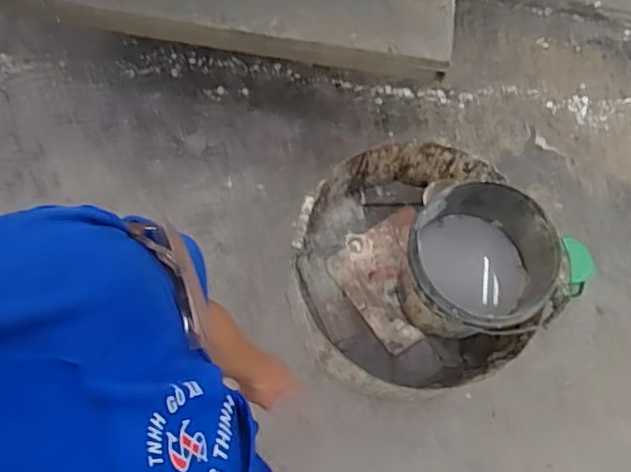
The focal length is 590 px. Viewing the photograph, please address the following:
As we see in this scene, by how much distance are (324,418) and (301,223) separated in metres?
0.512

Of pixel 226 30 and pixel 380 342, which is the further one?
pixel 380 342

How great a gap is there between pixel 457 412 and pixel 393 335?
242 millimetres

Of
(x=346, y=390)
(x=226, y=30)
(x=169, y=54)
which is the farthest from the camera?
(x=169, y=54)

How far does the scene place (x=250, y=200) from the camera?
161.1cm

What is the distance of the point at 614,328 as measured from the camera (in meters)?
1.546

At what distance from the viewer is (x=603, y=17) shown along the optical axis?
1854 mm

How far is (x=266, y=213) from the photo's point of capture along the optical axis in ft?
5.279

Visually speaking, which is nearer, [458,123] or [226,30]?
[226,30]

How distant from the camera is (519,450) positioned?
143.3cm

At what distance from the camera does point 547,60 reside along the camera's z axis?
179.3cm

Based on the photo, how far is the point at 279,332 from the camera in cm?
148.2

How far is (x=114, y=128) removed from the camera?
5.226 ft

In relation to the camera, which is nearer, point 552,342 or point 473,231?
point 473,231

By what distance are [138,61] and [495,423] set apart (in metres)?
1.369

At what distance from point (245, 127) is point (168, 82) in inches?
9.98

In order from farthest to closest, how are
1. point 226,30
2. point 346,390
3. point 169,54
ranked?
point 169,54
point 346,390
point 226,30

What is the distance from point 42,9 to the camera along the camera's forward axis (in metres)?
1.269

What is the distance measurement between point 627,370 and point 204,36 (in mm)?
1347

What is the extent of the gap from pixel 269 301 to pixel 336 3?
2.445 ft

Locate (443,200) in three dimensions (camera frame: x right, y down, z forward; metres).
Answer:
(0.276, -0.078, 1.265)

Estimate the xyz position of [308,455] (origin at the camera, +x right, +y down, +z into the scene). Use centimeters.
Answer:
(-1.7, 52.6, 140.3)

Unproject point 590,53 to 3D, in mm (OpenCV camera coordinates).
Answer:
(855, -568, 1817)
